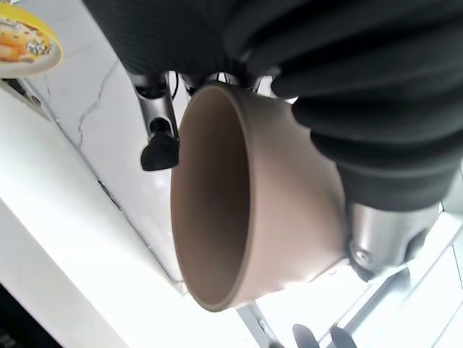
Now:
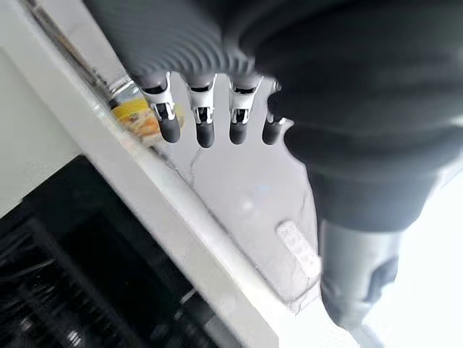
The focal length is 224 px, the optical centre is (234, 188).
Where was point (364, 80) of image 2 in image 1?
on the gripper
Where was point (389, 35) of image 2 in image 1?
on the gripper
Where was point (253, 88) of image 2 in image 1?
moved
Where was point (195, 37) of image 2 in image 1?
moved
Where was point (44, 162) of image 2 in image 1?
out of view
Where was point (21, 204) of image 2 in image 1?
out of view
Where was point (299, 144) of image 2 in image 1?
on the gripper
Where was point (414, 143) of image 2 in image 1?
on the gripper
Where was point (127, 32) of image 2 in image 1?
on the gripper
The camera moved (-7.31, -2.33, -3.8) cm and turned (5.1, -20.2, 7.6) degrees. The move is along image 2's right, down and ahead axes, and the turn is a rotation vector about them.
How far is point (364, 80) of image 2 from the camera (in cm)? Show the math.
In image 1: it moves with the camera, so can't triangulate
Estimated depth ≈ 4.5 cm
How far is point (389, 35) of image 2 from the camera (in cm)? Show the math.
In image 1: it moves with the camera, so can't triangulate
Estimated depth ≈ 3.9 cm
